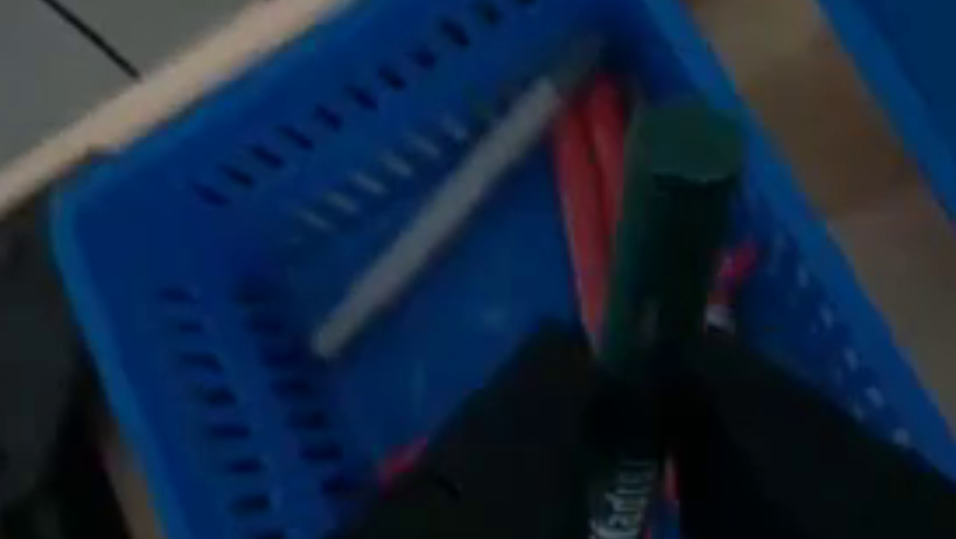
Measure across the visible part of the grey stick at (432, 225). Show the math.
True size ≈ 8.5 cm
Opposite edges: (317, 356), (593, 43)
Size in the image = √((593 − 317)² + (356 − 43)²) = 417 px
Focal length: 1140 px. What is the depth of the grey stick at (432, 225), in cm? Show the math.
Distance = focal length × true size / size in the image = 1140 × 8.5 / 417 = 23.2 cm
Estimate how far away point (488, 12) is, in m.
0.201
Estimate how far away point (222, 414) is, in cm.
20.2
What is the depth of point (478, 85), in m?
0.210
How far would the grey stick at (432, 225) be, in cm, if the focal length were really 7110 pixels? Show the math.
Distance = focal length × true size / size in the image = 7110 × 8.5 / 417 = 144.9 cm
